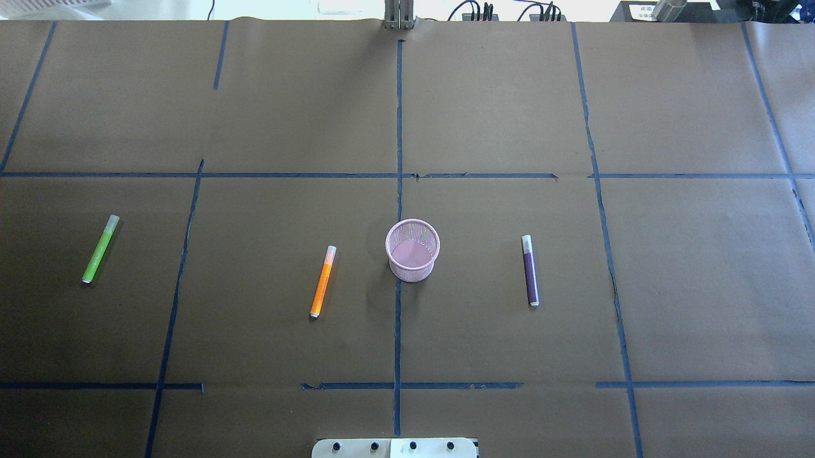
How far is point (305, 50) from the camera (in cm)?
101.5
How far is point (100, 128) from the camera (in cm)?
93.3
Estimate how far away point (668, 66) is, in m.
0.997
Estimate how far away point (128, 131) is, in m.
0.930
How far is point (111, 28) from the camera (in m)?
1.024
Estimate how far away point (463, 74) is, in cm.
98.9
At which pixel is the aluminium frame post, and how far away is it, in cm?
(399, 14), 98.8 cm
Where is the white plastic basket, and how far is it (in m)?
(25, 6), 1.129 m
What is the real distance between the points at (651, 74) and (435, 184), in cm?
55.5
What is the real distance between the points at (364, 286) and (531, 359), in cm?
32.2
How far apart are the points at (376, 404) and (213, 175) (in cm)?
54.7
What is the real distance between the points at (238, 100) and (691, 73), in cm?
99.8
